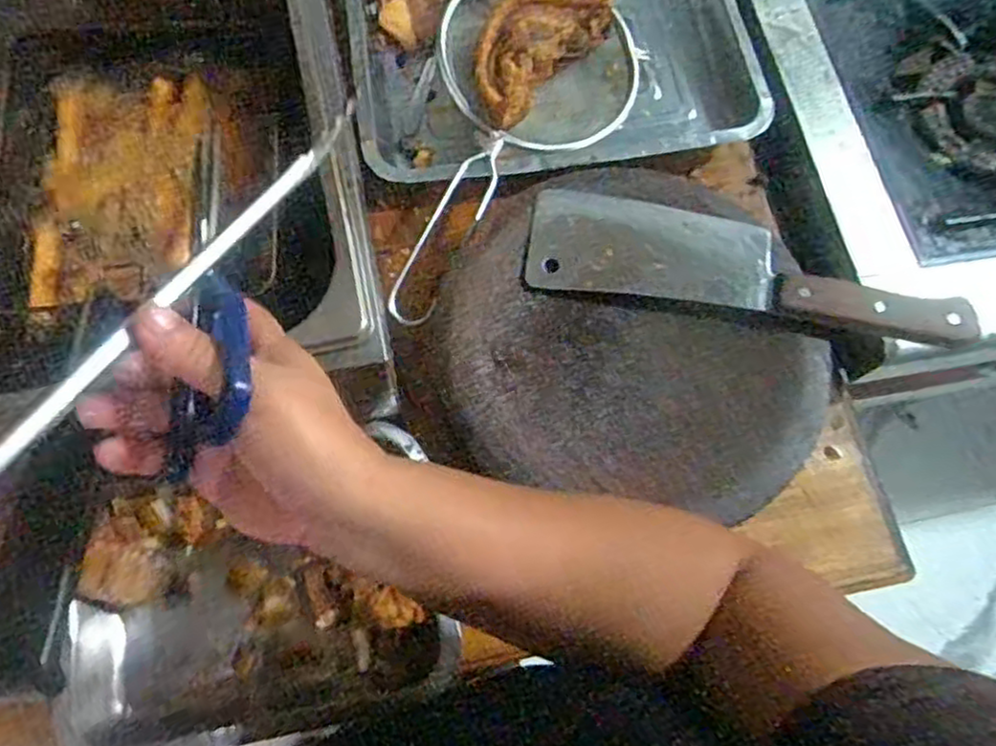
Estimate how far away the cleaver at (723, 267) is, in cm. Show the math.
Opposite edges: (525, 249), (974, 311)
Actual size ~ 31.7 cm
Size in the image = sqrt((974 - 525)**2 + (311 - 249)**2) = 453 px
Focal length ~ 730 px
Depth = focal length * actual size / size in the image = 730 * 31.7 / 453 = 51.1 cm
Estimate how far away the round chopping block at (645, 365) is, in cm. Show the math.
Opposite edges: (431, 345), (831, 347)
Actual size ~ 29.8 cm
Size in the image = sqrt((831 - 431)**2 + (347 - 345)**2) = 400 px
Depth = focal length * actual size / size in the image = 730 * 29.8 / 400 = 54.4 cm
